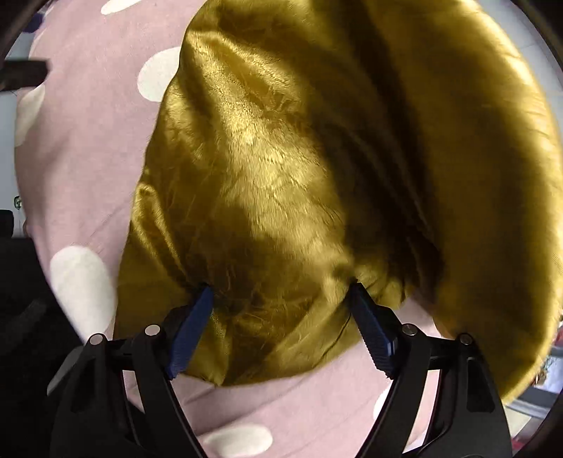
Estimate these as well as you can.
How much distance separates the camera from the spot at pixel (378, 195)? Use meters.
0.11
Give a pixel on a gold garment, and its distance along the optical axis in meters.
(317, 159), 0.10 metres
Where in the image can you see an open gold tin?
Not found
